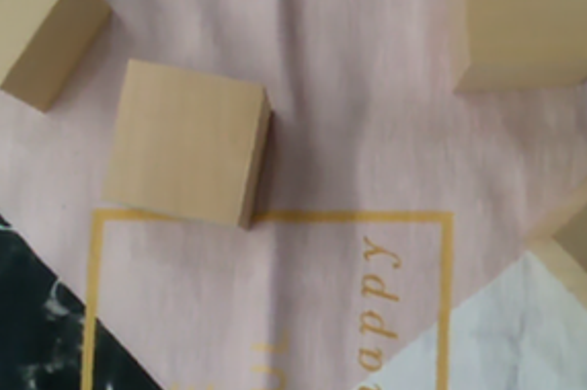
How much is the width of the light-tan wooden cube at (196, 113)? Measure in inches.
Roughly 2.4 inches.

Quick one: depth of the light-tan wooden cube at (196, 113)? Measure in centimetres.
That's 38.5 centimetres.

